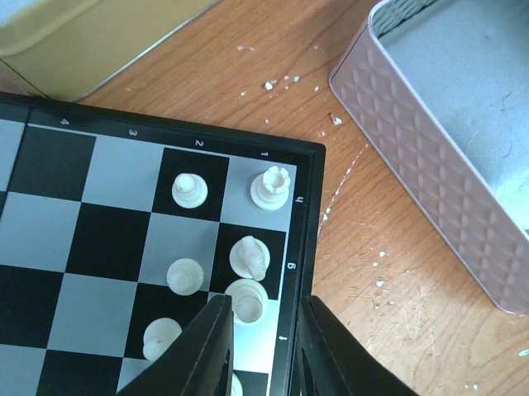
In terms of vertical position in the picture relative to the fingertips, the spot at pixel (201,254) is further up.
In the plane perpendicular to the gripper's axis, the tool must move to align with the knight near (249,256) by 0.6 cm left and 0.2 cm up.
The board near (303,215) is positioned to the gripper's right.
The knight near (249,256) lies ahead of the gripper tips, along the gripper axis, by 2.8 cm.
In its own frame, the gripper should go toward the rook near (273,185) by 0.3 cm right and 2.2 cm up.
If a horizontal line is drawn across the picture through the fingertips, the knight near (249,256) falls above it.
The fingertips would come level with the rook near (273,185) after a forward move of 4.8 cm.
